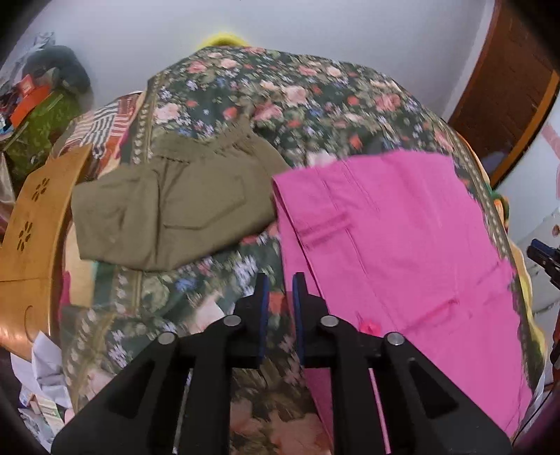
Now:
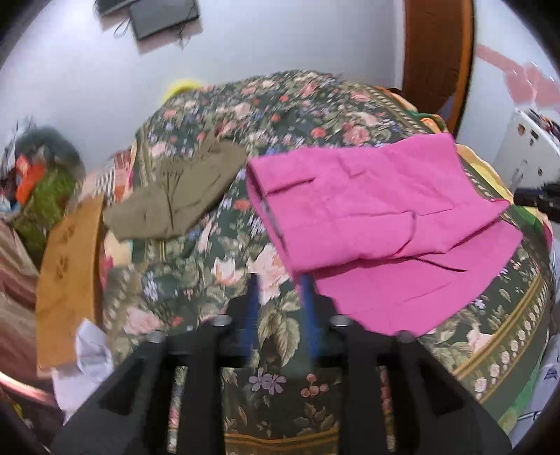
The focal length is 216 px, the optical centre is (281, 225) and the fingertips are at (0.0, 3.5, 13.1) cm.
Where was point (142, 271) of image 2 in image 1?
[107, 326]
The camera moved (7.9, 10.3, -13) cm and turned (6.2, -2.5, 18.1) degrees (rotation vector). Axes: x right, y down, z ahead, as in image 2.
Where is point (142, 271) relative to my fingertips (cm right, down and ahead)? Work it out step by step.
Match in image 1: (107, 326)
Lens distortion: too large to triangulate
Estimated depth ≈ 27.4 cm
Right of the camera ≈ -21.1 cm
Down from the camera ≈ 6.9 cm
From the fingertips = (right, down, depth) - fingertips = (-21.1, 6.9, 27.4) - (0.0, 3.5, 13.1) = (-21.1, 3.4, 14.3) cm
Between the fingers? no
